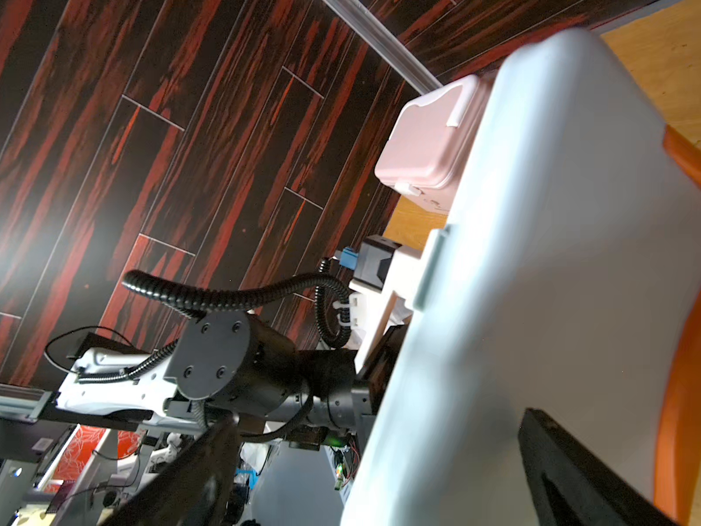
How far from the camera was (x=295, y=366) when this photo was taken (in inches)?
8.81

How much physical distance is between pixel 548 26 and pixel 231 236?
75.6cm

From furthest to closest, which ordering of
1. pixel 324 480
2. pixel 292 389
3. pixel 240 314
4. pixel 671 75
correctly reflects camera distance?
pixel 324 480, pixel 671 75, pixel 292 389, pixel 240 314

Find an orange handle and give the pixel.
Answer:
(699, 318)

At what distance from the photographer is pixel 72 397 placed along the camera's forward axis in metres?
0.342

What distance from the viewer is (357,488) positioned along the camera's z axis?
3.91 inches

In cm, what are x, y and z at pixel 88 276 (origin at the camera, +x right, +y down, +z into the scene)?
(-53.7, 2.6, 65.7)

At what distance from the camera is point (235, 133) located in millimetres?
691

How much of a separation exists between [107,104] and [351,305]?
0.672 m

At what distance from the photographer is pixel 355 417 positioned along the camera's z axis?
0.208 meters

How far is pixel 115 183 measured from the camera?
63.7 centimetres

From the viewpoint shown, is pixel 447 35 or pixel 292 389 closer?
pixel 292 389

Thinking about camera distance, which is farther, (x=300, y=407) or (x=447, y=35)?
(x=447, y=35)

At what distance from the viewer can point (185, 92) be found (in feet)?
2.106

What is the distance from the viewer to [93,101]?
1.959ft

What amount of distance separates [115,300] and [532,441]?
819mm

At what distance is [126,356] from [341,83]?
27.34 inches

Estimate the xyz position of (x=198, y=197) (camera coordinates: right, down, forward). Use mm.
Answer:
(-338, -139, 695)
